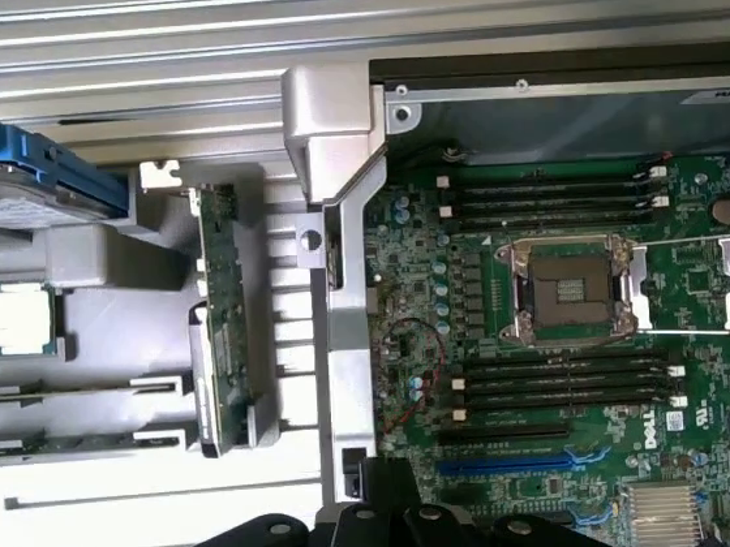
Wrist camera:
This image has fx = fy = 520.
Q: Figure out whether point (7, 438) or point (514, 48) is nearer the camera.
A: point (7, 438)
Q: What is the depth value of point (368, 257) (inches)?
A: 14.1
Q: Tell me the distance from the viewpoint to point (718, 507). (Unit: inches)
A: 14.2
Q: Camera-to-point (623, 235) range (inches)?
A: 14.5
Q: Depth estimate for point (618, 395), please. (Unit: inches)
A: 14.1
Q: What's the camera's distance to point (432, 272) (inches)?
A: 14.2
